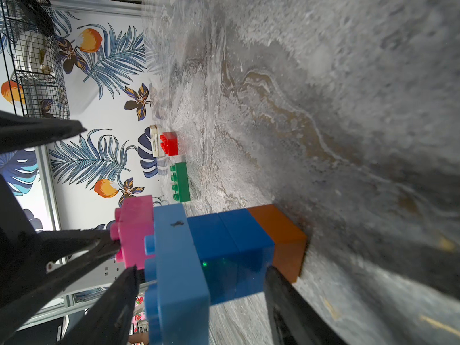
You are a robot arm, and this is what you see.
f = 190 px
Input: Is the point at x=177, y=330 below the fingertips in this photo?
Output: Yes
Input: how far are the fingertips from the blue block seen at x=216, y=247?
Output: Approximately 1.7 centimeters
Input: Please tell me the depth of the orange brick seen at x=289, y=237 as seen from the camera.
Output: Approximately 9.9 centimeters
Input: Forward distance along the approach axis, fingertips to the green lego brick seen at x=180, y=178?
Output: Approximately 21.3 centimeters
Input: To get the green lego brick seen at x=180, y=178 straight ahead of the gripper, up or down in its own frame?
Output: Down
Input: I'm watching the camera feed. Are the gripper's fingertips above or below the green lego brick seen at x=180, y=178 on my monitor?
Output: Below
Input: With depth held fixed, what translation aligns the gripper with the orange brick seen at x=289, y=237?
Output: 4.4 centimeters right / 1.4 centimeters up
